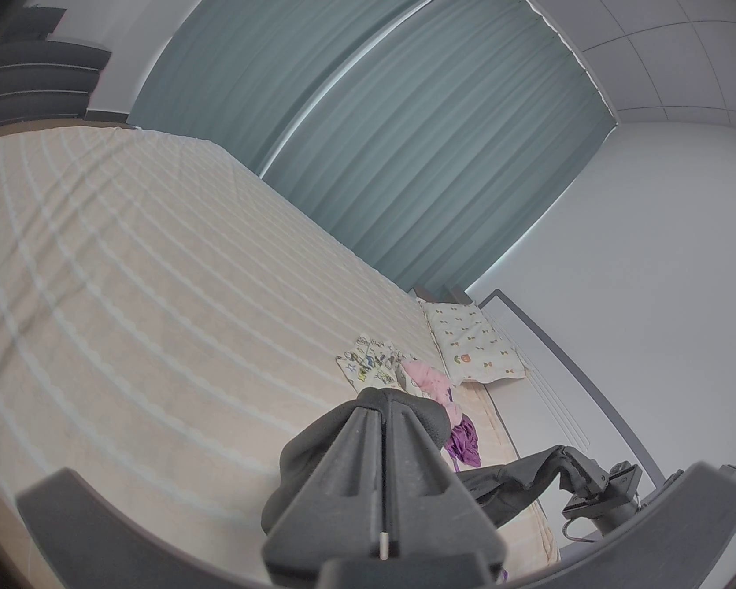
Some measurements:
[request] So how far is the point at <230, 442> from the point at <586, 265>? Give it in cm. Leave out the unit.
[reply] 161.6
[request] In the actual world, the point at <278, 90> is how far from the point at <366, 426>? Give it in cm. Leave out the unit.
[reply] 188.8
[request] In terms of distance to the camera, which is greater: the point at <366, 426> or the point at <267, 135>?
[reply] point at <267, 135>
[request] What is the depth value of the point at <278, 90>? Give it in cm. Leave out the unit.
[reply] 115.9
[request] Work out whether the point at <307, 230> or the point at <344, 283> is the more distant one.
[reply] point at <307, 230>
